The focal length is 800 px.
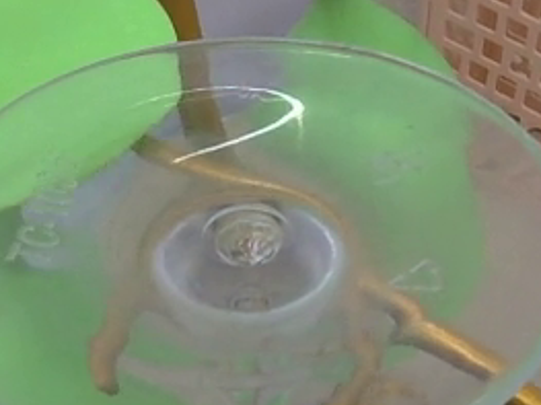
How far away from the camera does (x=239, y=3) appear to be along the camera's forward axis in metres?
0.62

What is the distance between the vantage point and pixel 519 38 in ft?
1.53

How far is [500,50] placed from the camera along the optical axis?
48.6 centimetres

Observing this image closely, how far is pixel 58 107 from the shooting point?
12.5 cm

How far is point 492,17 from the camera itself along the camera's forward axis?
47.6cm

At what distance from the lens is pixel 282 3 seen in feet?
2.16

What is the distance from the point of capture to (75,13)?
0.480ft

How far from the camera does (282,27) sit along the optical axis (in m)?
0.67
